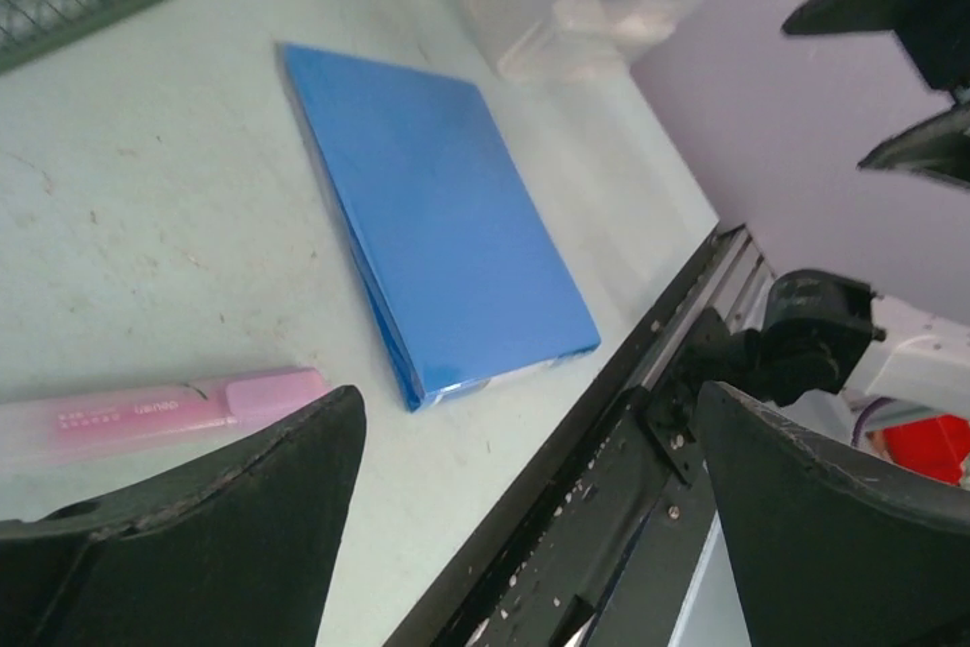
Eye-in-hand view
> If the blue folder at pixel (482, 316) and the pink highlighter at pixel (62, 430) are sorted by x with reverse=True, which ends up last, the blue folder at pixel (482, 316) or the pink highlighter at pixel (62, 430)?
the pink highlighter
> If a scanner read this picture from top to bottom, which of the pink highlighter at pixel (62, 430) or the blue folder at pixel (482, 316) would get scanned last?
the pink highlighter
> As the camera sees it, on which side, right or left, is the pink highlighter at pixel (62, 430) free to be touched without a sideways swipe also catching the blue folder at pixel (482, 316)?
left
